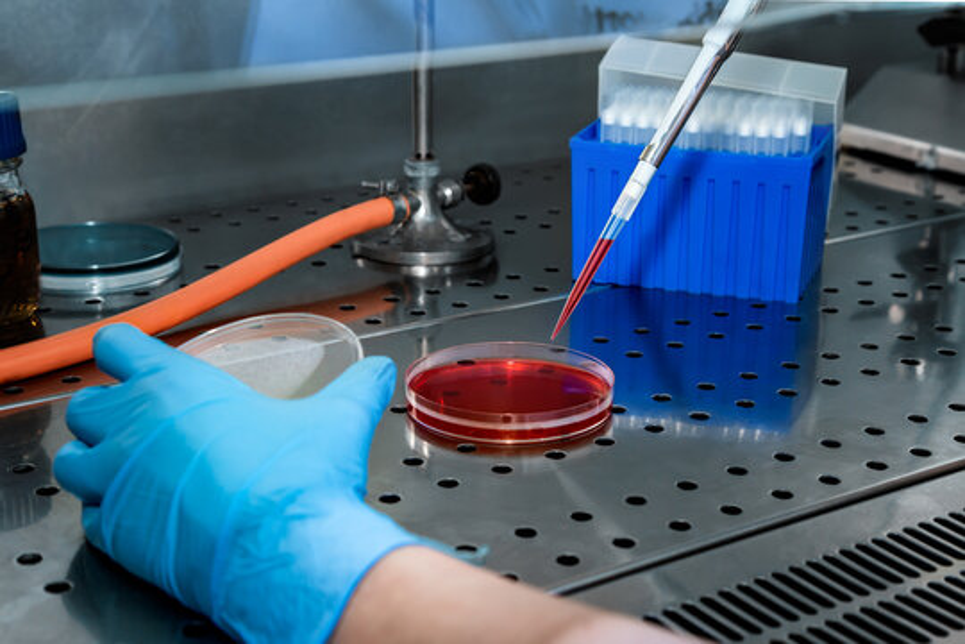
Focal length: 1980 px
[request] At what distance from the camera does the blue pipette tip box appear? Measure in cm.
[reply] approximately 96.2 centimetres
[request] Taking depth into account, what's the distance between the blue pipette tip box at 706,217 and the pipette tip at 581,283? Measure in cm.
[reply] approximately 8.9 centimetres
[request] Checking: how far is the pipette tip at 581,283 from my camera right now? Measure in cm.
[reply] approximately 91.0 centimetres
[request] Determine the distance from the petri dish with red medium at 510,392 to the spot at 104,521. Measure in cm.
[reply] approximately 20.9 centimetres
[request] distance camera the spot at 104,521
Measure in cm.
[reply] approximately 72.5 centimetres
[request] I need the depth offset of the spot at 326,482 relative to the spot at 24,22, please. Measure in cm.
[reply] approximately -25.2 centimetres
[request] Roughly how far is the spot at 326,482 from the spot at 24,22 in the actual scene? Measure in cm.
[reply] approximately 36.3 centimetres
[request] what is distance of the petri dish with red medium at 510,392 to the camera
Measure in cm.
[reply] approximately 86.3 centimetres
